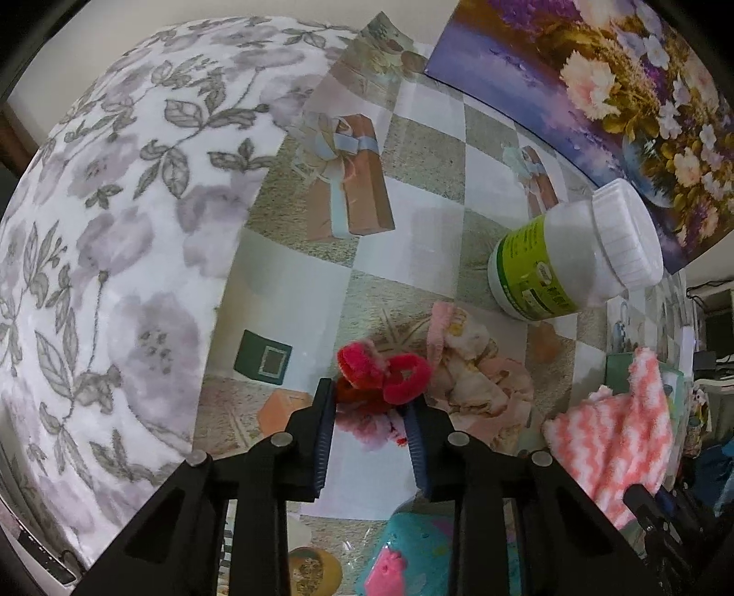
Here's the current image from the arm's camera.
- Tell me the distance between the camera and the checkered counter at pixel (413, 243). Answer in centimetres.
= 15.6
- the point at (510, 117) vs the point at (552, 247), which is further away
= point at (510, 117)
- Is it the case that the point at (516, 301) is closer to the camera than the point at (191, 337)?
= no
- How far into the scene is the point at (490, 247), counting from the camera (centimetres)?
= 17.1
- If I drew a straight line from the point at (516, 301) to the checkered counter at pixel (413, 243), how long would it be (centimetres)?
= 6.8
